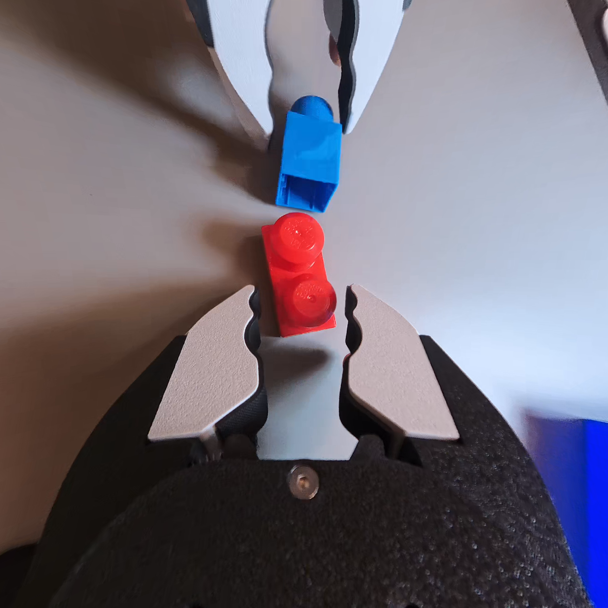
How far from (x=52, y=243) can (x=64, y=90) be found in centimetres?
9.5

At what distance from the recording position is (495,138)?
20.1 centimetres

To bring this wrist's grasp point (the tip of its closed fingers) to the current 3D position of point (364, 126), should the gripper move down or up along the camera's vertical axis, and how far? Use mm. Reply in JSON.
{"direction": "up", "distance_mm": 119}

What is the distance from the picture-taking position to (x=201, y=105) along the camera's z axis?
0.165m

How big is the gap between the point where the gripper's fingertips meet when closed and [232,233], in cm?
5.8

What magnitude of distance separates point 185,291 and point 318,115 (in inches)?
4.88

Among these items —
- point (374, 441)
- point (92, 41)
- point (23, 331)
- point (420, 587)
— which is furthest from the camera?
point (92, 41)

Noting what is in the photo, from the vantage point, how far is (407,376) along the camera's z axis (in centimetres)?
7.7

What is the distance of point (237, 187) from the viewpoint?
162 millimetres

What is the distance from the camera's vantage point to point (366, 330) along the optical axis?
95 millimetres

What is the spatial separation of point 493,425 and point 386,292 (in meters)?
0.114

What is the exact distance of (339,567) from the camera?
40 millimetres

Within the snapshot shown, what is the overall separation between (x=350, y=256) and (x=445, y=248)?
2.81 inches

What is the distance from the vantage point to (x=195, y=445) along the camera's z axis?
0.060 metres

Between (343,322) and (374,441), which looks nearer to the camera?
(374,441)

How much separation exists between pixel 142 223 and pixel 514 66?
317mm

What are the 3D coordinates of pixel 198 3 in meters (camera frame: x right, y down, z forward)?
(-0.038, -0.110, 0.093)

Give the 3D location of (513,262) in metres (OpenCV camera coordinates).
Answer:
(0.155, -0.030, 0.190)

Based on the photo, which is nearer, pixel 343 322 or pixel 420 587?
pixel 420 587

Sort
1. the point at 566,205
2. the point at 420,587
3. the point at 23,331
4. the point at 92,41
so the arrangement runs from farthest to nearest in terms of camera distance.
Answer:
1. the point at 566,205
2. the point at 92,41
3. the point at 23,331
4. the point at 420,587

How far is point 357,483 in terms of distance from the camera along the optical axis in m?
0.049

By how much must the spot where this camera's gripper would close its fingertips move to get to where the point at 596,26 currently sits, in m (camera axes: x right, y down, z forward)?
(0.272, -0.249, 0.092)

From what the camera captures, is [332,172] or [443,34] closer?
[332,172]

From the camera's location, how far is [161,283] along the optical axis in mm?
148

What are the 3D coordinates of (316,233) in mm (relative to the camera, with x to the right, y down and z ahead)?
(6, -34, 124)

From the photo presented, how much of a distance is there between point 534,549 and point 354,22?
18.0 centimetres

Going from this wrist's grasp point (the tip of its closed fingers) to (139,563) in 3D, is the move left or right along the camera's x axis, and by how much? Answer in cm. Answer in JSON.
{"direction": "left", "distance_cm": 2.5}
